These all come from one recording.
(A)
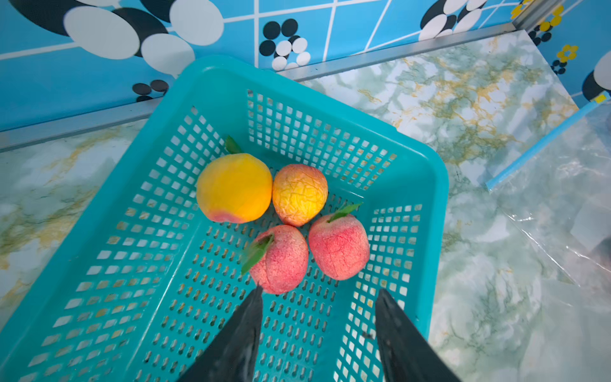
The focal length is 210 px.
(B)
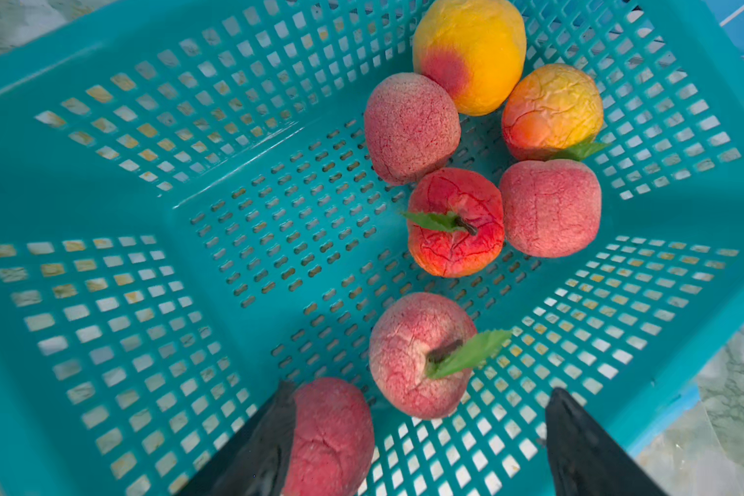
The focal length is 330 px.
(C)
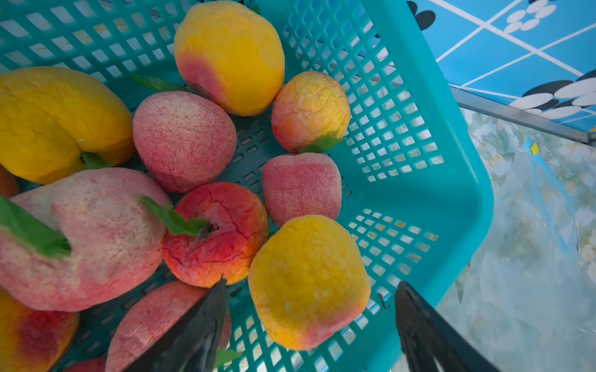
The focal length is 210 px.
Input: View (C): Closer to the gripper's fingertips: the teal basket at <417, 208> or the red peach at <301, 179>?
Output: the red peach
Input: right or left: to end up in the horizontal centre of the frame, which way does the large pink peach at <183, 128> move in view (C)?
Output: right
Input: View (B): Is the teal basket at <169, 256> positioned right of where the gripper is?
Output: no
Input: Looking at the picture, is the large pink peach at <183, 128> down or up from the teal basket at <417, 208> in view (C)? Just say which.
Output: up
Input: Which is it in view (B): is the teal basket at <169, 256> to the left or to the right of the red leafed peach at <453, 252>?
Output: left
